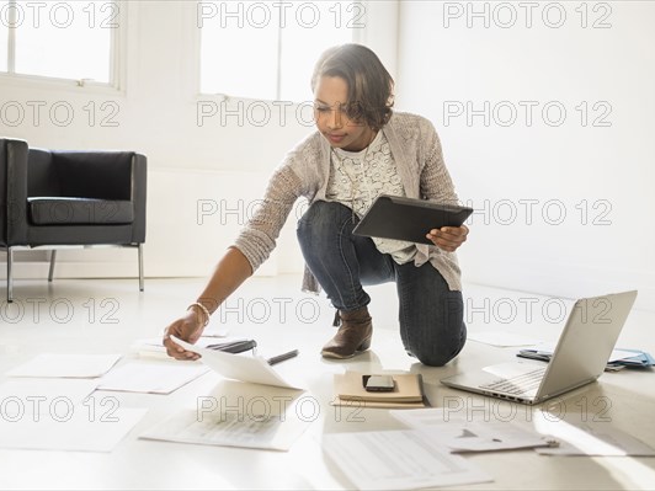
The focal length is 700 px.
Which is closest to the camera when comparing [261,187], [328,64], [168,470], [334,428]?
[168,470]

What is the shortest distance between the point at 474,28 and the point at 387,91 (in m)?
2.92

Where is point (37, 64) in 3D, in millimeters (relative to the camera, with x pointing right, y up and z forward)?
(-1704, 1064, 4109)

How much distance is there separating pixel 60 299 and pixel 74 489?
7.59 feet

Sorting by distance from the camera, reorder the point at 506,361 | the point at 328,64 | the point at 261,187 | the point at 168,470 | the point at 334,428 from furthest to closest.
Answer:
the point at 261,187
the point at 506,361
the point at 328,64
the point at 334,428
the point at 168,470

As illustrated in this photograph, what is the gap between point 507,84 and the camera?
13.3 feet

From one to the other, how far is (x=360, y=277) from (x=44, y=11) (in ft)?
10.2

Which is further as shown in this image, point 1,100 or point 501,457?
point 1,100

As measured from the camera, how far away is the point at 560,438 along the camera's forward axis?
1.29 metres

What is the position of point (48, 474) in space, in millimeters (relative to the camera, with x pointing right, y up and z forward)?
(-418, -343, 1049)

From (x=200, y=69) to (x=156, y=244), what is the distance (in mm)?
1170

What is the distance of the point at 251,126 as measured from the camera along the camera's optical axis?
15.4 feet

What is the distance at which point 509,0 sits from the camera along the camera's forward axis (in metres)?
4.07

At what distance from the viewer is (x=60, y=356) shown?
1.89 metres

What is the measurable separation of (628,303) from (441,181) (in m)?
0.54

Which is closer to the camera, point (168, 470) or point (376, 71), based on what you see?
point (168, 470)

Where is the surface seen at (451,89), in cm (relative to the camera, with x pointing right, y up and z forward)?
(80, 101, 457)

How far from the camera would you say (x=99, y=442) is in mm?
1196

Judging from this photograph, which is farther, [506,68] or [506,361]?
[506,68]

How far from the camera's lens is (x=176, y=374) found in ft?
5.63

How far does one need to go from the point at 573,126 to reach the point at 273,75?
2.10m

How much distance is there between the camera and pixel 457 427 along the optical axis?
1292mm

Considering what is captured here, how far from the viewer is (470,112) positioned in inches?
172
